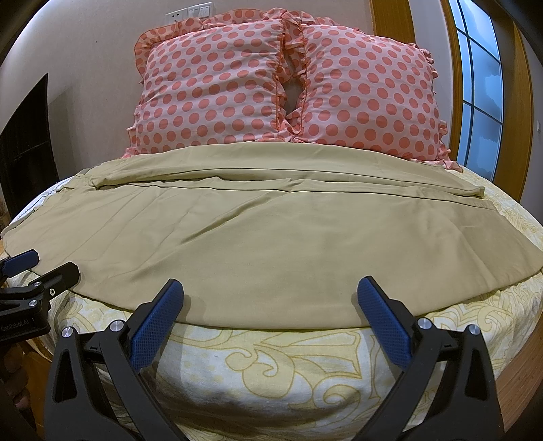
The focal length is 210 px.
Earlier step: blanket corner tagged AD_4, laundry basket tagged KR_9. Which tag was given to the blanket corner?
The blanket corner was tagged AD_4.
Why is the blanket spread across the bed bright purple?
It isn't purple; it's tan.
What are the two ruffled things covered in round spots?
They are pillows.
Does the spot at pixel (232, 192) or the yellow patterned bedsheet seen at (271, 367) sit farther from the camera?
the spot at pixel (232, 192)
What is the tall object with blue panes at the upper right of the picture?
It is a window.
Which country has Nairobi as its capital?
Kenya
